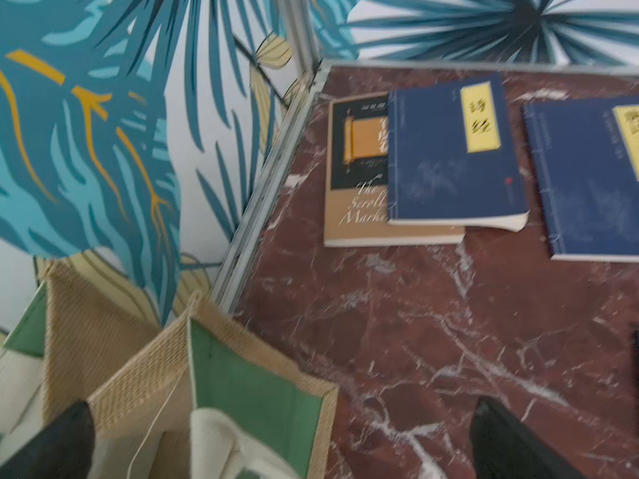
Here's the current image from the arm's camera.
If the robot grabbed at the view's centre and missed the dark portrait book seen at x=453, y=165, which way should the next attempt move, left or right?
1: left 2: right
=> 2
To come at the dark portrait book from its side facing the gripper, should you approach it from its right or left, in the camera's view?
1: left 2: right
=> 1
Is the left half of the image free of the part of the canvas bag seen at x=163, y=395?
1: yes 2: no
=> 2
